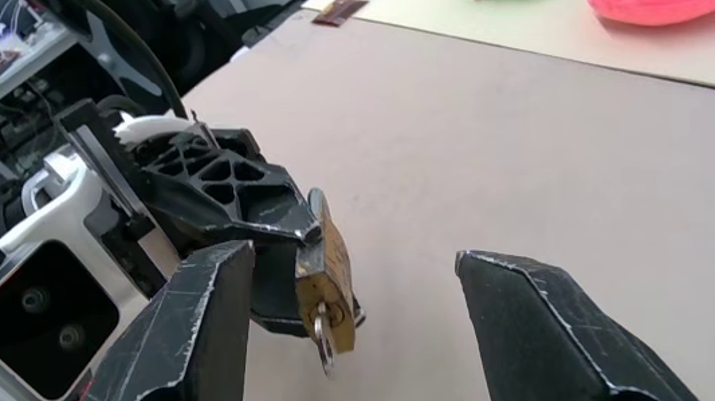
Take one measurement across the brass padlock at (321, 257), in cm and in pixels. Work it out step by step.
Real size ≈ 4.8 cm
Opposite edges: (314, 189), (332, 361)
Size in the image = √((332 - 314)² + (361 - 189)²) = 173 px
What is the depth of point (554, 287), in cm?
7.6
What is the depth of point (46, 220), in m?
0.17
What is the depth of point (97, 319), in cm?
17.1
